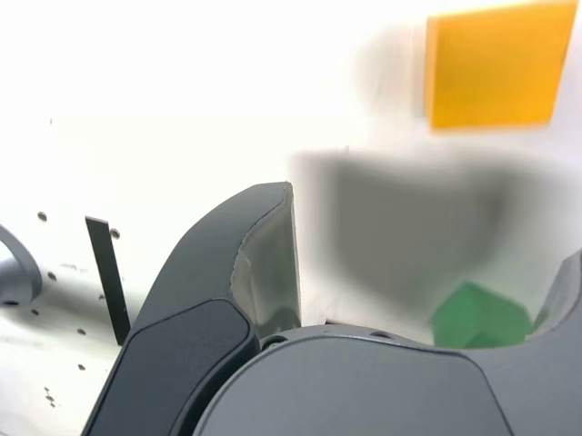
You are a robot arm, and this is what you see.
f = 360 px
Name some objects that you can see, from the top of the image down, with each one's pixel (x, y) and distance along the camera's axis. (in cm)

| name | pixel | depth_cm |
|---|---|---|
| orange block | [500, 66] | 12.2 |
| black strip | [98, 230] | 27.0 |
| gray metal cylinder | [20, 275] | 30.4 |
| green block | [473, 317] | 19.3 |

